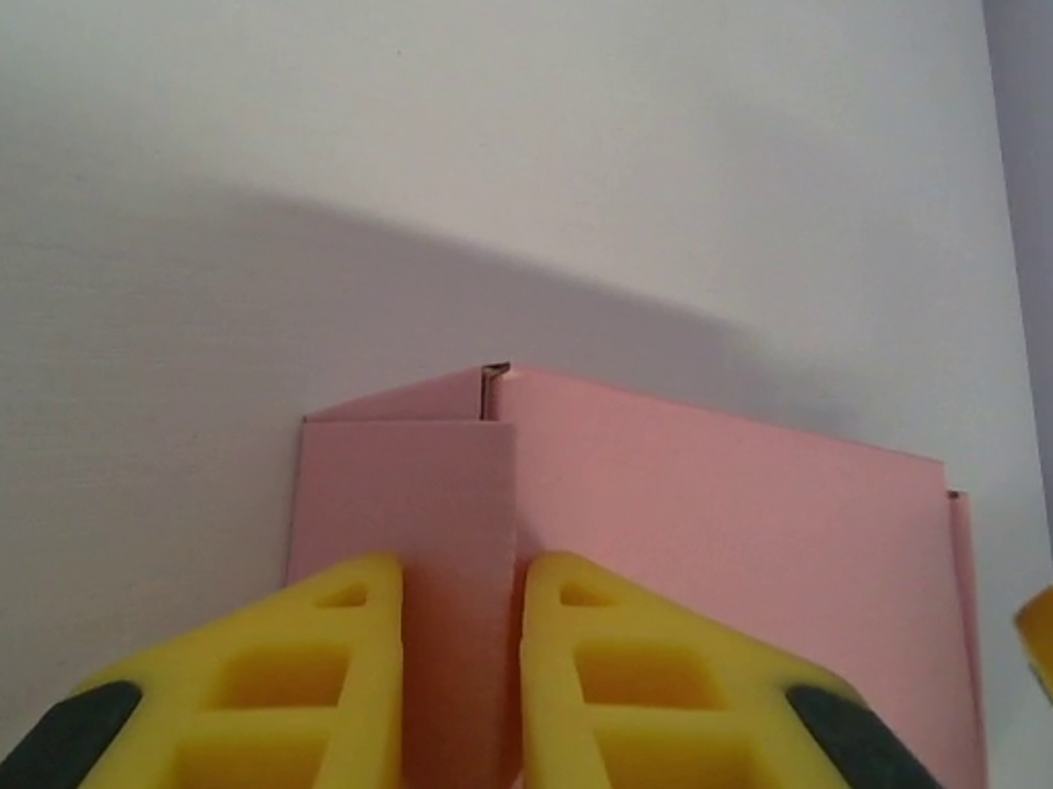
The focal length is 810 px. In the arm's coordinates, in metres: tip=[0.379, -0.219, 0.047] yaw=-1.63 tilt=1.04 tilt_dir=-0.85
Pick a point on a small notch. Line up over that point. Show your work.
Small notch: at (494, 370)
Going straight down, the gripper lands at: (301, 572)
Gap right in the picture ~ -0.004 m
Gap up in the picture ~ 0.026 m
Picture right, in the arm's axes = (cos(yaw), sin(yaw)) = (cos(-1.63), sin(-1.63)) = (-0.059, -0.998)
Picture up, in the arm's axes = (-sin(yaw), cos(yaw)) = (0.998, -0.059)
Move = gap right * picture right + gap up * picture up = -0.004 * (-0.059, -0.998) + 0.026 * (0.998, -0.059) = (0.026, 0.002) m
Target = tip + move = (0.379, -0.219) + (0.026, 0.002) = (0.405, -0.217) m
Length of the move = sqrt(0.026**2 + 0.002**2) = 0.026 m
Lined up before moving (within 0.02 m)? 0.026 >= 0.02, so no
